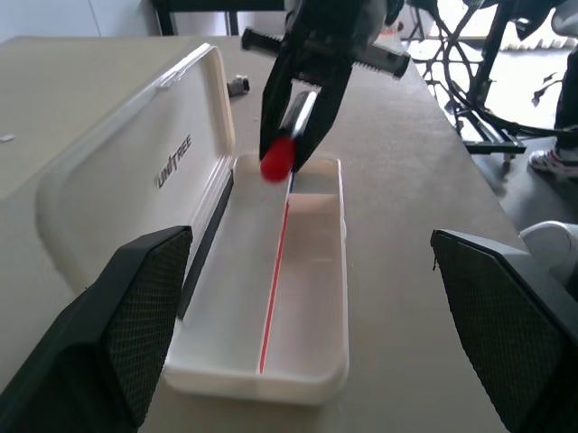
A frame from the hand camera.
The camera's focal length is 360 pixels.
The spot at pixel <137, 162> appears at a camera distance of 6.2 in.
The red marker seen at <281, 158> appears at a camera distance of 8.1 in.
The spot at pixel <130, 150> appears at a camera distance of 5.9 in.
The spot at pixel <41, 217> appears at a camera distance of 4.0 in.
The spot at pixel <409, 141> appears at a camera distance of 13.8 in.
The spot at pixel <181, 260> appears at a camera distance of 3.7 in.
